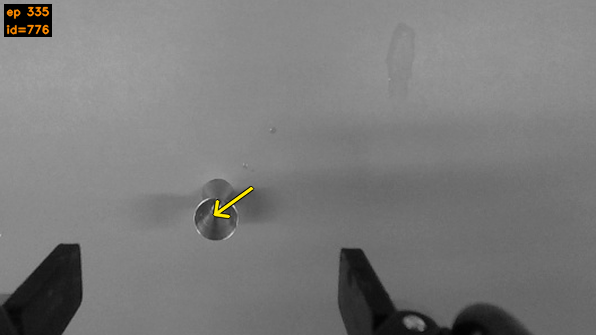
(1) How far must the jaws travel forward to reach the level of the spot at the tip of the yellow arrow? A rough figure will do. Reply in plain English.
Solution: About 32 centimeters.
